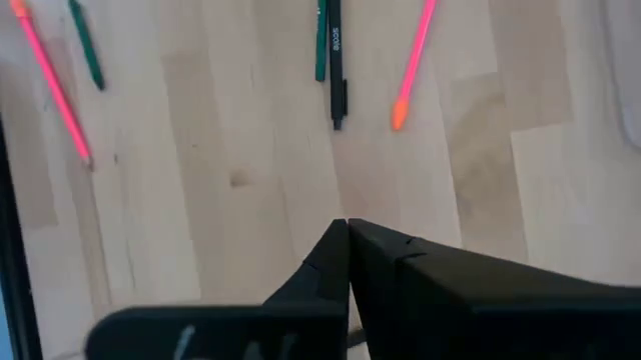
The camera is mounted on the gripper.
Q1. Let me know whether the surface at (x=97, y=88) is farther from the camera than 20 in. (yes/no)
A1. No.

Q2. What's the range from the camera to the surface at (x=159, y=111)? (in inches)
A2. 12.0 in.

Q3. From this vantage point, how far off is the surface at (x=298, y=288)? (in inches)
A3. 2.4 in.

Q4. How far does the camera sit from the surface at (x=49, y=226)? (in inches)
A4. 13.1 in.

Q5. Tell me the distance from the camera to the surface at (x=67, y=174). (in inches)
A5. 12.8 in.

